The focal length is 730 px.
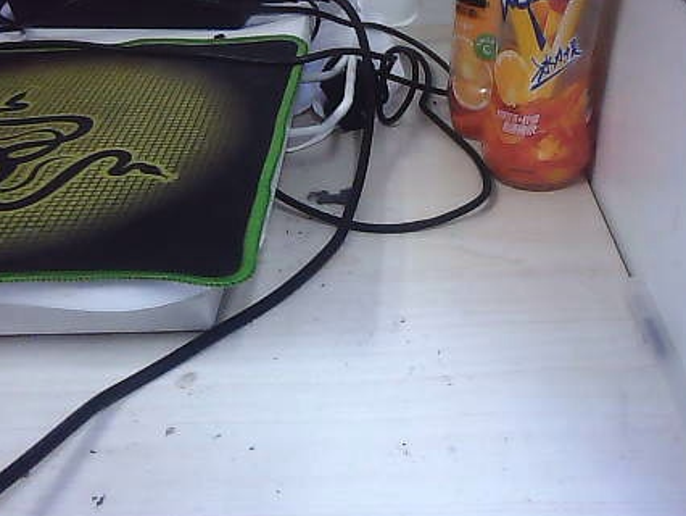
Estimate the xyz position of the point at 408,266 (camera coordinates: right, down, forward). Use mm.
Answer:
(34, 5, 379)

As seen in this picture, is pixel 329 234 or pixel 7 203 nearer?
pixel 7 203

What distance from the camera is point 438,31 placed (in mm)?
641

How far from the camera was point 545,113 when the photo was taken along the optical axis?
1.349ft

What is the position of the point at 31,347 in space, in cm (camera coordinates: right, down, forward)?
(-14.0, 4.1, 34.5)

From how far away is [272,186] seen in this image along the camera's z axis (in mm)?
326

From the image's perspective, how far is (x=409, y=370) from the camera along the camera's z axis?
31.4 centimetres

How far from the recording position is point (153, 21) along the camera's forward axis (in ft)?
1.655

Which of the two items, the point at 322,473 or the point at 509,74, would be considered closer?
the point at 322,473

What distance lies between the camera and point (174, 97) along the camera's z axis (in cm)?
40.3

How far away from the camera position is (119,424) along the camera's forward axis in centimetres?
30.0

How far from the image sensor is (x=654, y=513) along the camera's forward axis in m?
0.244

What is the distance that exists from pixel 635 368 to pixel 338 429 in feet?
0.425

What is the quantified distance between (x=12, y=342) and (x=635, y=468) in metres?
0.276

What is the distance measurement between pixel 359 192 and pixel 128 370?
0.174 metres

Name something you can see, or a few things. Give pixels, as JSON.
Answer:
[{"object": "black cable", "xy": [208, 341]}]

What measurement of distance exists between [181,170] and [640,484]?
23.1 centimetres

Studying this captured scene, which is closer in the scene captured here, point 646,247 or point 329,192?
point 646,247
